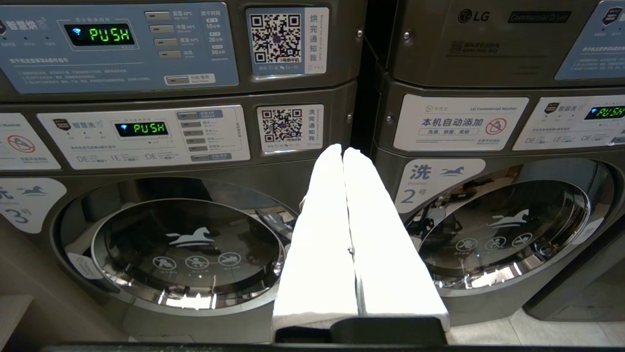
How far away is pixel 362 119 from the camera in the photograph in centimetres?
59.2

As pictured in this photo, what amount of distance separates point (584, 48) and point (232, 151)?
1.714 feet

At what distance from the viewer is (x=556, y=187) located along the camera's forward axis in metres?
0.680

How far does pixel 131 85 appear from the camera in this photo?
1.373ft

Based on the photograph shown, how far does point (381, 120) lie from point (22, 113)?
1.738 feet

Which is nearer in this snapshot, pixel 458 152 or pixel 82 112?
pixel 82 112

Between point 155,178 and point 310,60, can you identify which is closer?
point 310,60

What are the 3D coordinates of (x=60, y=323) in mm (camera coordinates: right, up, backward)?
(-747, -422, -941)

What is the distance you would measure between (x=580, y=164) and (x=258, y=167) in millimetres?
618

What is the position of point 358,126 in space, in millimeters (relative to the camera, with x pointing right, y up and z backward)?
(83, 101, -604)

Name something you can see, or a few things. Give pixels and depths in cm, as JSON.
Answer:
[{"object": "pale tiled floor", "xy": [552, 332], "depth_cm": 119.4}]

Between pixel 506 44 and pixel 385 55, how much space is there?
161 mm

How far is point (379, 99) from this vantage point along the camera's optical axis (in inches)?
21.12

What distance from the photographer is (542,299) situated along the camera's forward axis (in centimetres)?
114.5

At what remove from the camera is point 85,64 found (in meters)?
0.395

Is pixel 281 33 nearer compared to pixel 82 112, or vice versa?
pixel 281 33

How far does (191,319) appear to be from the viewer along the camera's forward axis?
95.8 cm

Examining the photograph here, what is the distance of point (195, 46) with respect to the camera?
1.289 feet
